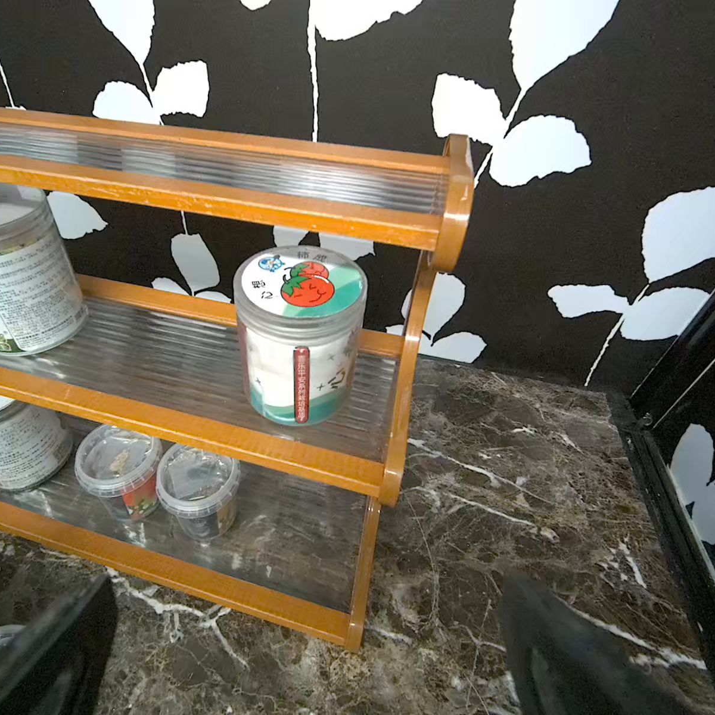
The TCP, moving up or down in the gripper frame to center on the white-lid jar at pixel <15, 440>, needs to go 125 mm down.
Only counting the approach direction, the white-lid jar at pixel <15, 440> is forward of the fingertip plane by 226 mm.
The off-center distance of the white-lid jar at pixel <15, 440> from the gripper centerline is 257 mm left.
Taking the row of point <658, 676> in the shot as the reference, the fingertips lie above it.
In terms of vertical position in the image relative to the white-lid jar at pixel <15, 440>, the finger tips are further down.
